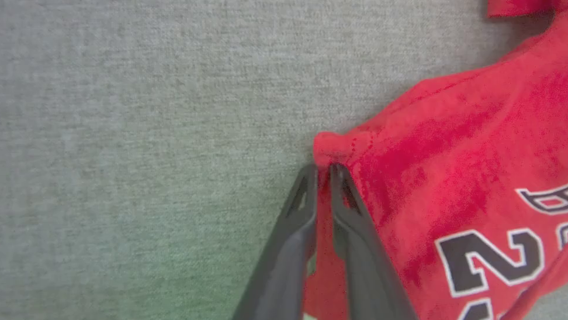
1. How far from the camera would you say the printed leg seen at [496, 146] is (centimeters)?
10.8 cm
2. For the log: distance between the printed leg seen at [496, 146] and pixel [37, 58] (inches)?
6.8 in
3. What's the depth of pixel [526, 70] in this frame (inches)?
4.2 in
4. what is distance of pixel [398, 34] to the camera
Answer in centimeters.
10.8 cm
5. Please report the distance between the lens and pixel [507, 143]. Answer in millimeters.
109 mm
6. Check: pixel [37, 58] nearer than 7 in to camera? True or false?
True
